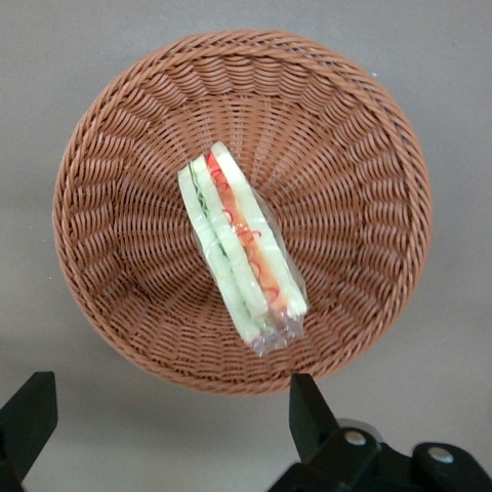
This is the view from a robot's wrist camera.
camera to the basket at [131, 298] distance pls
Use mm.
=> Around 370 millimeters.
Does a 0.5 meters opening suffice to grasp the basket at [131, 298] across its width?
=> Yes.
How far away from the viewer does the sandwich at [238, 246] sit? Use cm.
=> Around 27.1 centimeters.
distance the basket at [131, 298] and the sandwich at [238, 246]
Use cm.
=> Around 14.2 centimeters.
